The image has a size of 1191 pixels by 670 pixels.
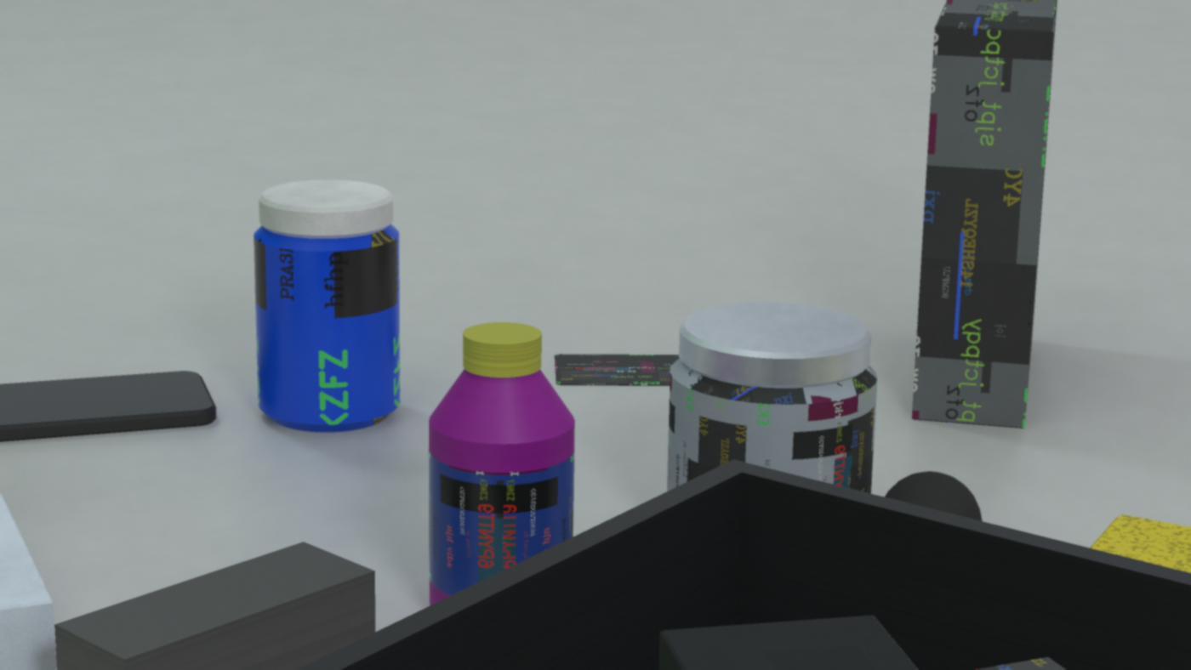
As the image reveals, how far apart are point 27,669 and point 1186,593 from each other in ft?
1.320

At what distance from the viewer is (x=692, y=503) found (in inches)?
31.82

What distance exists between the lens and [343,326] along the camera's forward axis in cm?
108.0

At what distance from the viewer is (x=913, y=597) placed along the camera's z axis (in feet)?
2.627

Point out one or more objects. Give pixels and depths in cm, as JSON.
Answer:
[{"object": "box", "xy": [983, 210], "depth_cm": 109.7}, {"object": "bottle", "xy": [498, 461], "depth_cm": 84.8}]

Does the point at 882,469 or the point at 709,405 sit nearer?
the point at 709,405

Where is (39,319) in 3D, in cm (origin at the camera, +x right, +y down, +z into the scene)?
(-31.4, -0.9, 128.0)

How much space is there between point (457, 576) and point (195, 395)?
30.3 centimetres

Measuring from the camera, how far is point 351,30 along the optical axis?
2317 millimetres

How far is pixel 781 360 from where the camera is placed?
90.3cm

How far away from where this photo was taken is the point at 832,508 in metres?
0.813

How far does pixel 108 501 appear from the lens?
1004 mm

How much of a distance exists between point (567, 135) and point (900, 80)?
0.415m

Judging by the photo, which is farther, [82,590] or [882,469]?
[882,469]

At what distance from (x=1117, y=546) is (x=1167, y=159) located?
93.0 cm

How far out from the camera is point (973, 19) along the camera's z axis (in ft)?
3.600

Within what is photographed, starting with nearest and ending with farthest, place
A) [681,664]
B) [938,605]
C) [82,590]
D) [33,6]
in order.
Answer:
[681,664], [938,605], [82,590], [33,6]

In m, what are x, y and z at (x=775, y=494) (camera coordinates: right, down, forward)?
(0.065, 0.058, 0.826)
